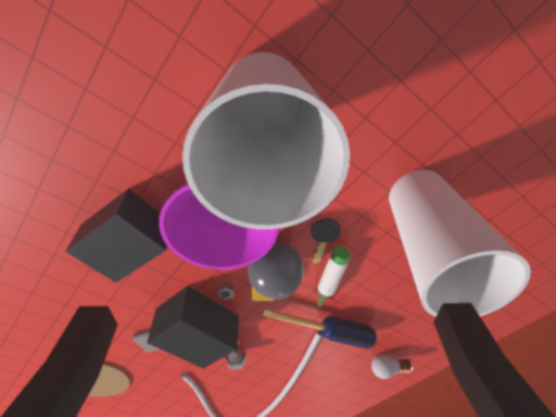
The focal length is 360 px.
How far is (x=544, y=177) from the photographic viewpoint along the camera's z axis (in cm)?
31.2

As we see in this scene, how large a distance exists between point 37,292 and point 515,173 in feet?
1.537

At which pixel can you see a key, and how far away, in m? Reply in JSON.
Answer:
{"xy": [324, 235], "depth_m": 0.336}

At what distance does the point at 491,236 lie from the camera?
225mm

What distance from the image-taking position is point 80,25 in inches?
8.74

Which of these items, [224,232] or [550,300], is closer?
[224,232]

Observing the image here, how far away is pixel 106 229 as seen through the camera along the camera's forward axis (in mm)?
279

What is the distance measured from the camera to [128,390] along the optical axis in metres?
0.502

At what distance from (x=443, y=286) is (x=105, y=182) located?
0.276 m

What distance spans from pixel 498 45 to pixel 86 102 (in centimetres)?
28.5

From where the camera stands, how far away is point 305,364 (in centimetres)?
47.3

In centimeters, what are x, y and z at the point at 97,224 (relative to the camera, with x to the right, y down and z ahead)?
(-14.3, 1.2, 28.4)

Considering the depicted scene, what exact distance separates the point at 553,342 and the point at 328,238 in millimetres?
2209

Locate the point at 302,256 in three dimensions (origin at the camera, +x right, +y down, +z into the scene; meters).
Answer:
(0.024, 0.048, 0.357)

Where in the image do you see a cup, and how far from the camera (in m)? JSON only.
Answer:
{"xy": [265, 147], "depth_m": 0.253}

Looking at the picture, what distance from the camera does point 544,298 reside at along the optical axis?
42.0 cm

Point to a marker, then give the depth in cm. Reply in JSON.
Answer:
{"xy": [332, 274], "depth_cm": 35.0}

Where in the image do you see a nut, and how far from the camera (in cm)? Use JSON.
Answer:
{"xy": [225, 290], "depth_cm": 36.9}

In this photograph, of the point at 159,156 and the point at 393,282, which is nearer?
the point at 159,156

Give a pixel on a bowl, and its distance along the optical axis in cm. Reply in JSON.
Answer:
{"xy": [210, 235], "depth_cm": 32.1}

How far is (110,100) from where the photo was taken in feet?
0.825

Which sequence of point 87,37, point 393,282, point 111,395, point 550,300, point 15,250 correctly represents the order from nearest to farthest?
point 87,37
point 15,250
point 393,282
point 550,300
point 111,395

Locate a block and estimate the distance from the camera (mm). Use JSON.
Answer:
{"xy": [119, 237], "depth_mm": 284}
